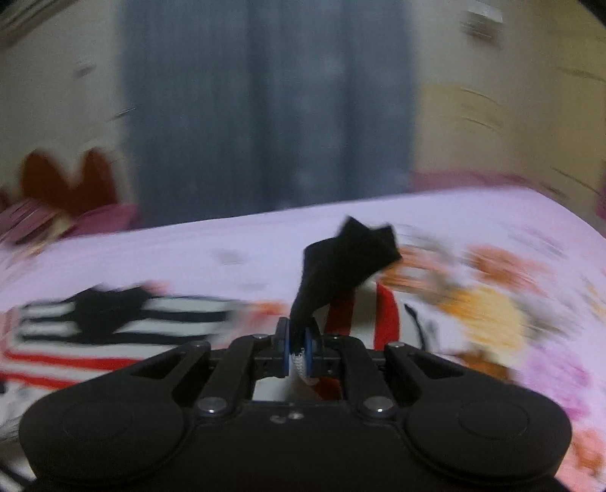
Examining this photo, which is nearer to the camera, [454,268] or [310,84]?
[454,268]

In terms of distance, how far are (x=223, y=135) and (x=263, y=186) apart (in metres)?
0.358

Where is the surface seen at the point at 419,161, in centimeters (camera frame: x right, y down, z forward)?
(73.2, -60.0, 153.8)

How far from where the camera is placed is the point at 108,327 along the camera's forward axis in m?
0.290

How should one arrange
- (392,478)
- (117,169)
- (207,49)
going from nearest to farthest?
(392,478) < (207,49) < (117,169)

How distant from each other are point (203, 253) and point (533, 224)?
0.657m

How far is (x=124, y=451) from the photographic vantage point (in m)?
0.035

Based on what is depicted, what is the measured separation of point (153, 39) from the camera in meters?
0.967

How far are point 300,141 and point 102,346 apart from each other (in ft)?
4.196

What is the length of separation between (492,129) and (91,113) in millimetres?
2583

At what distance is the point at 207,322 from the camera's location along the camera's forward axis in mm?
305

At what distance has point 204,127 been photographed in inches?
50.54

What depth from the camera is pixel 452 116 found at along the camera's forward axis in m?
1.405

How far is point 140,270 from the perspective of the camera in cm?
40.1

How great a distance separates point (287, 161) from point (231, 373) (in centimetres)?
141.8

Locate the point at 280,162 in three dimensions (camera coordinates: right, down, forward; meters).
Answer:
(-0.104, -0.499, 1.389)

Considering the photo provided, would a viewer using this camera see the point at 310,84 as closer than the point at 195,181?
Yes

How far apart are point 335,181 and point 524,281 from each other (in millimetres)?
1188

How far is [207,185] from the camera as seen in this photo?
1.443 m

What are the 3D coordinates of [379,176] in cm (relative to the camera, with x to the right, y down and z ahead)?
(41.4, -43.7, 139.2)

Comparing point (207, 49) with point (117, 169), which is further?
point (117, 169)

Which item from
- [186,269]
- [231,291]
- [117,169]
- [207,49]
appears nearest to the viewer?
[231,291]

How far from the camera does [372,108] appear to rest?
4.061 feet
